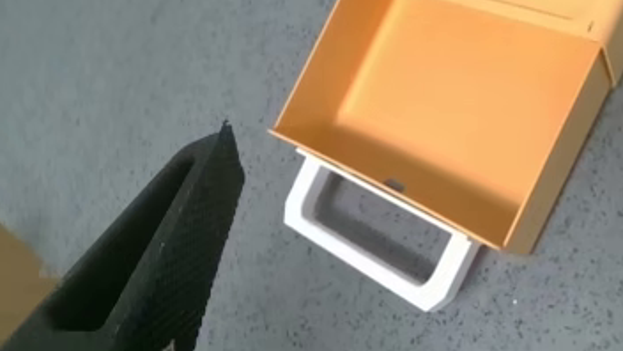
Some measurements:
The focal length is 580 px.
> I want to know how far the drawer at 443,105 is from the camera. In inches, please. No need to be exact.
16
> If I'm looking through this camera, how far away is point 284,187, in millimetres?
494
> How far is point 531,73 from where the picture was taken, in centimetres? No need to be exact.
38
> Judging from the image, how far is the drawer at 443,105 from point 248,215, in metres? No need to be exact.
0.20
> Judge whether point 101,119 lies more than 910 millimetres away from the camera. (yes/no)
No.
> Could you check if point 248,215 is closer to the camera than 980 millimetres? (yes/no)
Yes.
